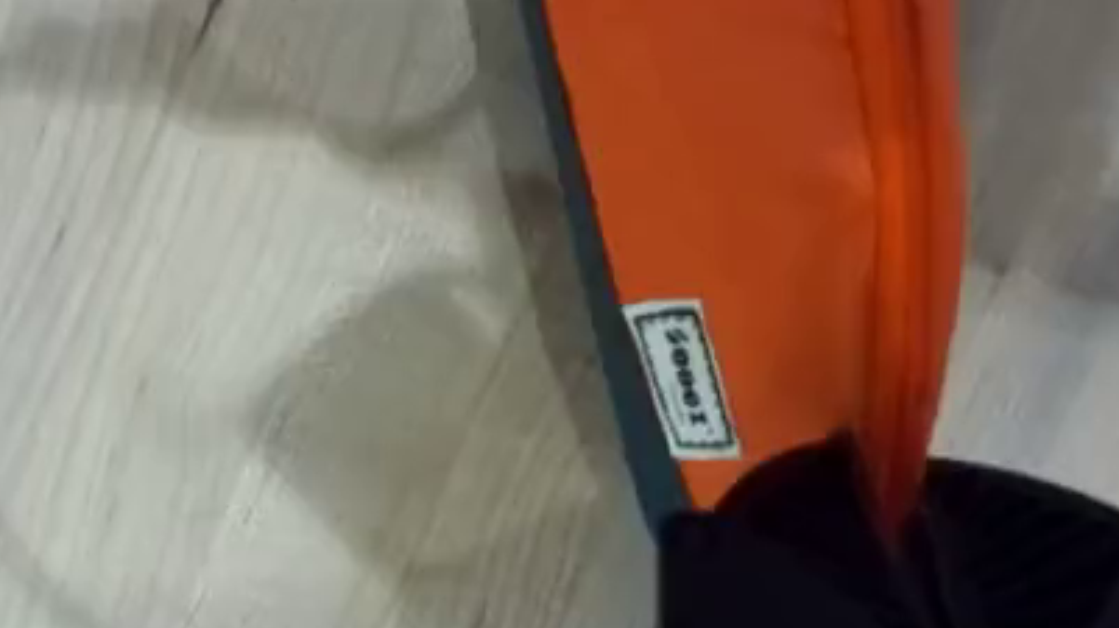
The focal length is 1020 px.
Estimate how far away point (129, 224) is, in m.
0.241
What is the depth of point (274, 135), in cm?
24.5
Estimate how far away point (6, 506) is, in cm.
24.4
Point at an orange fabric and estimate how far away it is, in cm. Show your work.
Pixel: (749, 15)
Opposite edges: (599, 218), (962, 197)
Apparent size = √((962 - 599)² + (218 - 197)²) = 364 px
True size ≈ 7.1 cm
Distance from the camera = focal length × true size / apparent size = 1020 × 7.1 / 364 = 19.9 cm
